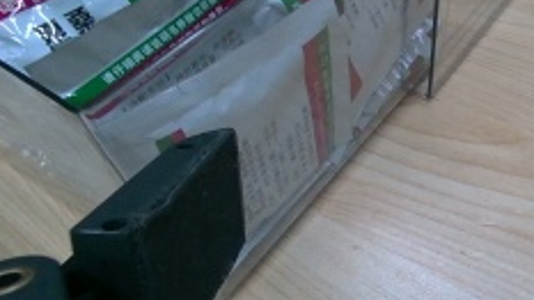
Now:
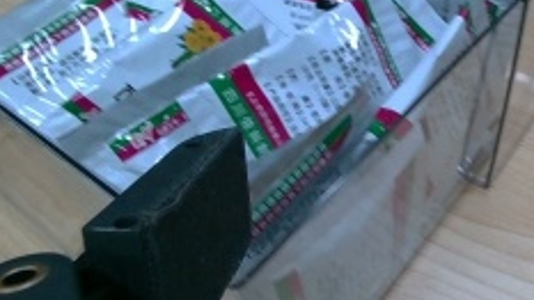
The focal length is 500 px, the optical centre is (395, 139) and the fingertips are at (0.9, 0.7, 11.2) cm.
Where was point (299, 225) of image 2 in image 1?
[181, 79]
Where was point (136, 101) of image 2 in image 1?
out of view
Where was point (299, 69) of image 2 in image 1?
out of view
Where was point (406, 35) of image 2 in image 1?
out of view
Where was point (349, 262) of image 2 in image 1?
[256, 139]
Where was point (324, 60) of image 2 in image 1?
out of view
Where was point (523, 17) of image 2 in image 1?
out of view
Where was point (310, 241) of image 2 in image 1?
[197, 99]
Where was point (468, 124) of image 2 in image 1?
[399, 18]
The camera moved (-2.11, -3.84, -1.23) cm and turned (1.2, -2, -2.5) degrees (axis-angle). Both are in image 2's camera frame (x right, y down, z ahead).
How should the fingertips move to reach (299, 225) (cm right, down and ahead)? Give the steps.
Match in image 1: (181, 79)
Lens distortion: small
Corrected for the turn = (181, 79) rotated by (-1.2, 2, 2.5) degrees = (204, 82)
Disparity in y = 82 - 225 = -143 px
Pixels from centre = 82 - 139 = -57 px
Depth = (focal length * move down - pixels from centre * move ahead) / disparity = (500 * (-3.84) - (-57) * (-1.23)) / (-143) = (-1920 - 70.11) / (-143) = -1990.11 / (-143) = 13.9 cm
Right of the camera = (x - centre x) * depth / focal length = (299 - 395) * 13.9 / 500 = -2.7 cm
Down from the camera = (y - centre y) * depth / focal length = (225 - 139) * 13.9 / 500 = 2.4 cm
From the fingertips = (right, down, depth) - fingertips = (-2.7, 2.4, 13.9) - (0.9, 0.7, 11.2) = (-3.6, 1.7, 2.7) cm
If I closed now, would that point be between the fingertips? no
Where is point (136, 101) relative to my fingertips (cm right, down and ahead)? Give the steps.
Match in image 1: out of view, so can't triangulate
Depth ~ 14.5 cm
Right of the camera = (x - centre x) * depth / focal length = (136 - 395) * 14.5 / 500 = -7.5 cm
Down from the camera = (y - centre y) * depth / focal length = (101 - 139) * 14.5 / 500 = -1.1 cm
From the fingertips = (right, down, depth) - fingertips = (-7.5, -1.1, 14.5) - (0.9, 0.7, 11.2) = (-8.4, -1.8, 3.3) cm
If I closed now, would that point be between the fingertips? no
